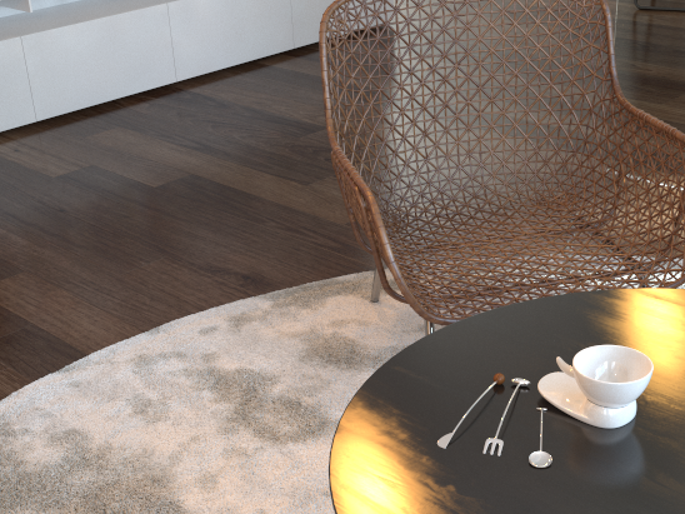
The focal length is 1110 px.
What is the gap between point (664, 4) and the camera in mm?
3098

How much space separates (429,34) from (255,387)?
3128 millimetres

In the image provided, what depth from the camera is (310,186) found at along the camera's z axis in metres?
3.40

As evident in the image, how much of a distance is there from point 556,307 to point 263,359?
0.99 m

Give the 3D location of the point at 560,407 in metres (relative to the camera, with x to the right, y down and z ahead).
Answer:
(0.26, 0.18, 1.30)

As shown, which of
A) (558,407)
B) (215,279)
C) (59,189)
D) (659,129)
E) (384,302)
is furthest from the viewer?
(59,189)

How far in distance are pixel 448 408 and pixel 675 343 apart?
1.11 feet

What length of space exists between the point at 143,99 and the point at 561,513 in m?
3.50

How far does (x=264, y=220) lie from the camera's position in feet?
10.4

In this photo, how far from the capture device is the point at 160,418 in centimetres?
221

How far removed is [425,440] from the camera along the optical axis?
127 centimetres

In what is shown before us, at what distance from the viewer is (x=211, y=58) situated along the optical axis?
15.1ft

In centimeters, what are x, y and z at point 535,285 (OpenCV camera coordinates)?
(39, 6, 225)

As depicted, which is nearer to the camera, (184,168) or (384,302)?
(384,302)

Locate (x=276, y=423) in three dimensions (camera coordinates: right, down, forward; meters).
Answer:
(-0.13, 0.33, 2.18)

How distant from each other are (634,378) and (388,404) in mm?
295

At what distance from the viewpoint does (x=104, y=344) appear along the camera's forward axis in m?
2.53

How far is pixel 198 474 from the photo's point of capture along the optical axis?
2025 mm

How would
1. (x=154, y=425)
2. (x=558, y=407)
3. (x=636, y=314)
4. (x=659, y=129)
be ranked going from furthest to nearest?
(x=659, y=129), (x=154, y=425), (x=636, y=314), (x=558, y=407)

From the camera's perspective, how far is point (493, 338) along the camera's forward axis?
4.87ft

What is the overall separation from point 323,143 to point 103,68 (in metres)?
1.00

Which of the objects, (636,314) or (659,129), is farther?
(659,129)

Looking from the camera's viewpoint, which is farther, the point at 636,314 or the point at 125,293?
the point at 125,293
